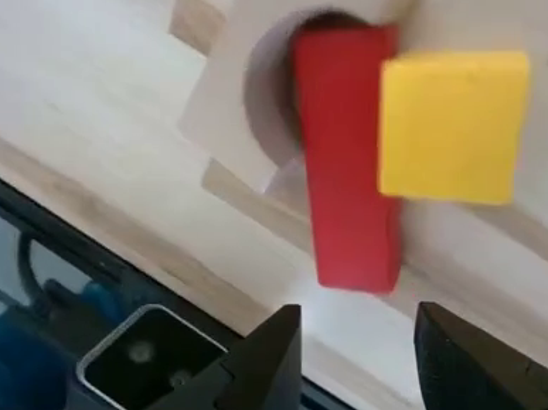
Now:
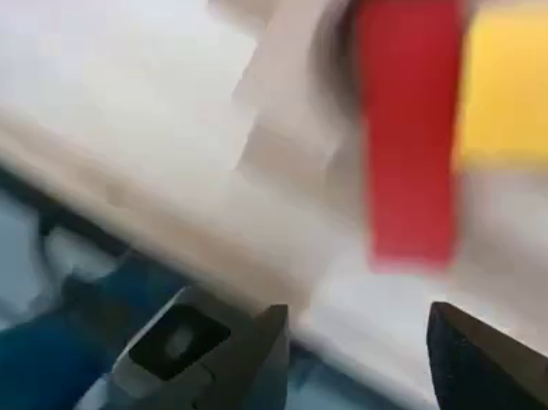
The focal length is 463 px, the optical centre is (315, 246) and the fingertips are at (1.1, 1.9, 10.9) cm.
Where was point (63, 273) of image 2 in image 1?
[41, 282]
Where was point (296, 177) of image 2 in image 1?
[250, 200]
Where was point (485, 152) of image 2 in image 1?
[405, 193]
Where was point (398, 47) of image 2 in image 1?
[330, 79]
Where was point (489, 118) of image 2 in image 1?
[406, 162]
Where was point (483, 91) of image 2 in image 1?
[397, 137]
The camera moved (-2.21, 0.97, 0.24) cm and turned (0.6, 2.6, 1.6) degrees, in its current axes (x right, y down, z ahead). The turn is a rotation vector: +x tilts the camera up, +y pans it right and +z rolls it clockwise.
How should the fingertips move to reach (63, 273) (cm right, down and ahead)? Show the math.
Match in image 1: (41, 282)
Lens distortion: small
Without the rotation = (41, 282) rotated by (-0.6, -2.6, -1.6) degrees = (13, 296)
Shift in x = 13 - 63 = -50 px
Pixels from centre = 13 - 315 = -302 px
Depth = (focal length · move right - pixels from centre · move ahead) / shift = (463 · (-2.21) - (-302) · 0.24) / (-50) = (-1023.23 - (-72.48)) / (-50) = -950.75 / (-50) = 19.0 cm
Right of the camera ≈ -10.5 cm
Down from the camera ≈ 1.1 cm
Offset = (right, down, depth) - fingertips = (-10.5, 1.1, 19.0) - (1.1, 1.9, 10.9) = (-11.6, -0.8, 8.1) cm
Is that point where the fingertips would close? no
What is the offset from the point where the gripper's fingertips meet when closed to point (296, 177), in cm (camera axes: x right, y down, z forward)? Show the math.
Match in image 1: (250, 200)
Lens distortion: small
Without the rotation = (250, 200) rotated by (-0.6, -2.6, -1.6) degrees = (227, 207)
Shift in x = 227 - 296 = -69 px
Pixels from centre = 227 - 315 = -88 px
Depth = (focal length · move right - pixels from centre · move ahead) / shift = (463 · (-2.21) - (-88) · 0.24) / (-69) = (-1023.23 - (-21.12)) / (-69) = -1002.11 / (-69) = 14.5 cm
Right of the camera = (x - centre x) · depth / focal length = (296 - 315) · 14.5 / 463 = -0.6 cm
Down from the camera = (y - centre y) · depth / focal length = (177 - 246) · 14.5 / 463 = -2.2 cm
Offset = (right, down, depth) - fingertips = (-0.6, -2.2, 14.5) - (1.1, 1.9, 10.9) = (-1.7, -4.1, 3.6) cm
Is that point where the fingertips would close? no
